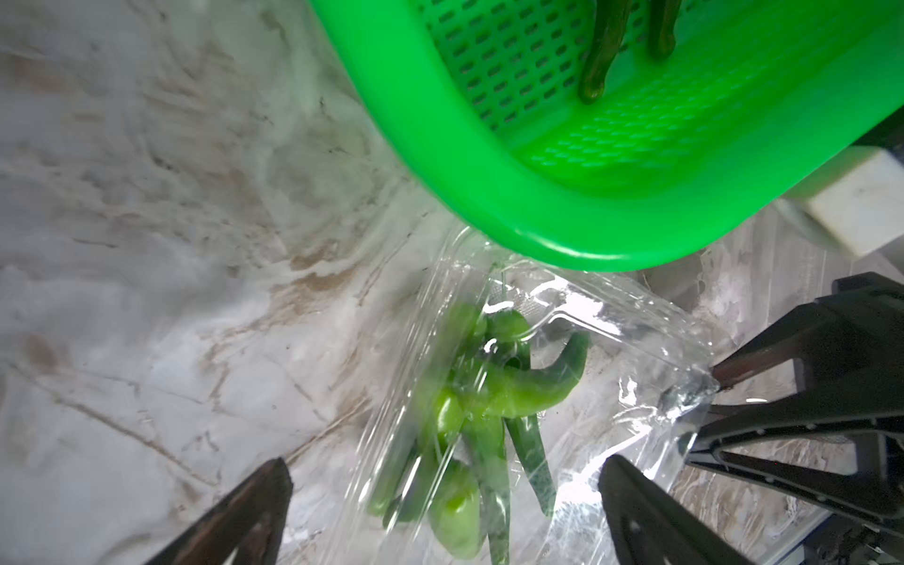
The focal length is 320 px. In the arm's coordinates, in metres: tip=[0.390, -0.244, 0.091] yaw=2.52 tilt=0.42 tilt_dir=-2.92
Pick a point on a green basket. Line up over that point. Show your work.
Green basket: pixel (506, 165)
Where the gripper would land: (405, 371)
Error right in the image: about 0.008 m
Error up in the image: about 0.080 m
Image right, in the arm's axes = (cos(yaw), sin(yaw)) = (cos(2.52), sin(2.52)) = (-0.813, 0.582)
Image up, in the arm's axes = (-sin(yaw), cos(yaw)) = (-0.582, -0.813)
Move = error right * image right + error up * image up = 0.008 * (-0.813, 0.582) + 0.080 * (-0.582, -0.813) = (-0.053, -0.060) m
Target = tip + move = (0.390, -0.244) + (-0.053, -0.060) = (0.337, -0.304) m
Distance to move = sqrt((-0.053)^2 + (-0.060)^2) = 0.080 m
Already lined up (within 0.02 m)? 0.080 >= 0.02, so no
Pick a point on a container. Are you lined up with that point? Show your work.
Container: pixel (632, 407)
Where the gripper would land: (405, 371)
Error right in the image: about 0.155 m
Error up in the image: about -0.041 m
Image right, in the arm's axes = (cos(yaw), sin(yaw)) = (cos(2.52), sin(2.52)) = (-0.813, 0.582)
Image up, in the arm's axes = (-sin(yaw), cos(yaw)) = (-0.582, -0.813)
Move = error right * image right + error up * image up = 0.155 * (-0.813, 0.582) + (-0.041) * (-0.582, -0.813) = (-0.102, 0.124) m
Target = tip + move = (0.390, -0.244) + (-0.102, 0.124) = (0.288, -0.120) m
Distance to move = sqrt((-0.102)^2 + 0.124^2) = 0.161 m
Lined up (within 0.02 m)? 0.161 >= 0.02, so no
